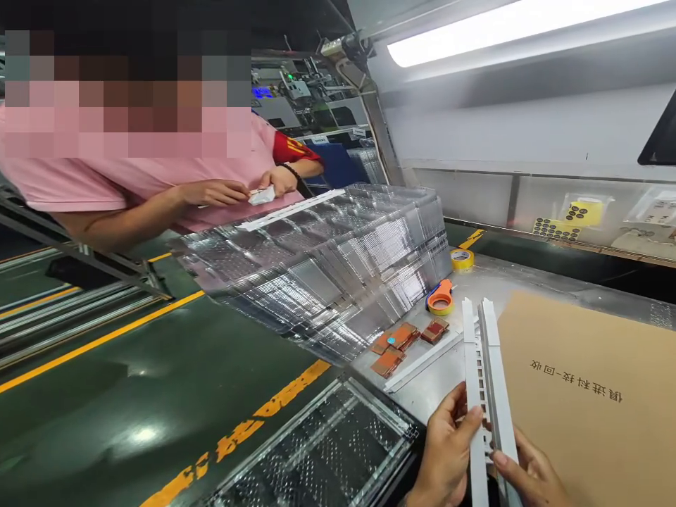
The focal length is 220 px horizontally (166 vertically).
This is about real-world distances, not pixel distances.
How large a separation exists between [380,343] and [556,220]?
0.712m

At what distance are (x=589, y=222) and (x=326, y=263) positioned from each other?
67.5 centimetres

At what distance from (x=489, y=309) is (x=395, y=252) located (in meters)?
0.329

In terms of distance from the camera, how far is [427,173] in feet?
2.458

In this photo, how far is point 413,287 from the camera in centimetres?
95.9

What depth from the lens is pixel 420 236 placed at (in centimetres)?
61.4

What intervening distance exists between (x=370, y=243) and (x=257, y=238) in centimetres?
27.6

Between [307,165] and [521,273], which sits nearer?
[521,273]

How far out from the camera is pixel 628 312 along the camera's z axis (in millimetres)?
376

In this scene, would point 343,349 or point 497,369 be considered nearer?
point 497,369

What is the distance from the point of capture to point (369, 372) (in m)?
0.641

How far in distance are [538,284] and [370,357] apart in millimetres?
634

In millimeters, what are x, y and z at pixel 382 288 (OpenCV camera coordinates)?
(112, 125, 624)

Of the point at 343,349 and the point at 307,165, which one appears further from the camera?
the point at 307,165

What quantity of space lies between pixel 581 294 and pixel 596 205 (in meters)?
0.403

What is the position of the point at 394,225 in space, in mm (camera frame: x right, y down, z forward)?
(127, -90, 547)

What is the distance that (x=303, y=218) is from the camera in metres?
0.756

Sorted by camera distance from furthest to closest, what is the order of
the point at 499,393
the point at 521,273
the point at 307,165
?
the point at 307,165 → the point at 521,273 → the point at 499,393

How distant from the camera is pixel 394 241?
568mm

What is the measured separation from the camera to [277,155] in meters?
0.876

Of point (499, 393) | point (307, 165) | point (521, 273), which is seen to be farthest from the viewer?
point (307, 165)

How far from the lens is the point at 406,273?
0.653 metres

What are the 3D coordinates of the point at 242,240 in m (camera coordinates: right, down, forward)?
(-0.204, -0.042, 0.685)
